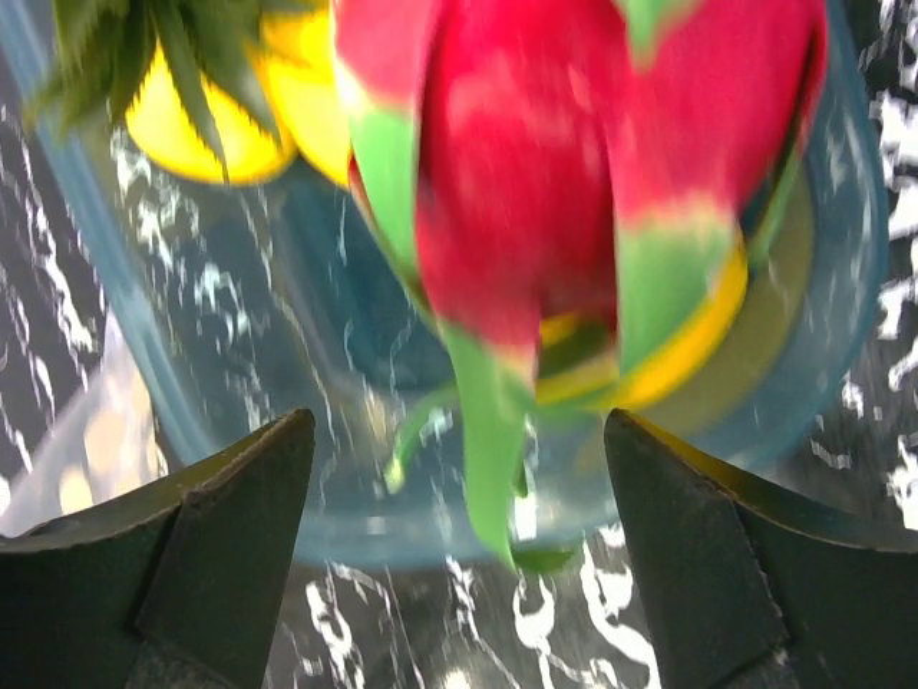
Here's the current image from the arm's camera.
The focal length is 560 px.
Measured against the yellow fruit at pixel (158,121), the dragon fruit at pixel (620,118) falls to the right in the image.
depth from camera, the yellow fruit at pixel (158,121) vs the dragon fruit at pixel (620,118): farther
